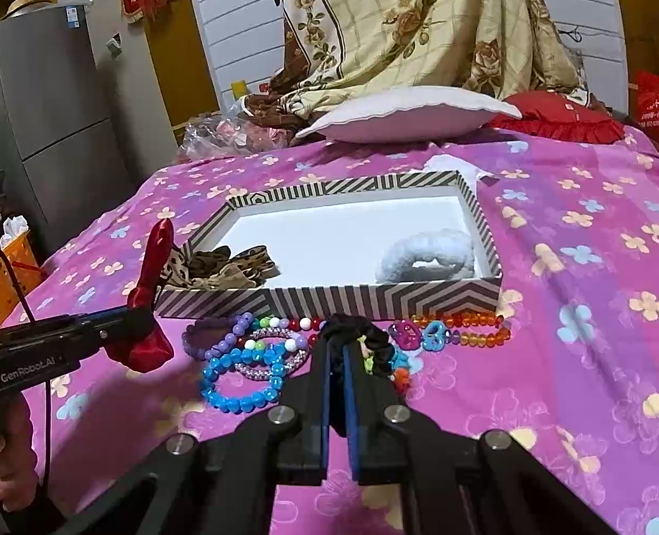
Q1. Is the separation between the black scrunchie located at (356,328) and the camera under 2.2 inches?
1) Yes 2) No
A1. 2)

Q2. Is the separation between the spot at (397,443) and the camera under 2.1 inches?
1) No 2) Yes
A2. 1)

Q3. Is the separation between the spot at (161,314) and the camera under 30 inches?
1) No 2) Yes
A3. 2)

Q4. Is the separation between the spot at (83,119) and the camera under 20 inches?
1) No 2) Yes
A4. 1)

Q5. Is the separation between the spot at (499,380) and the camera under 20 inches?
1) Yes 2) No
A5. 1)

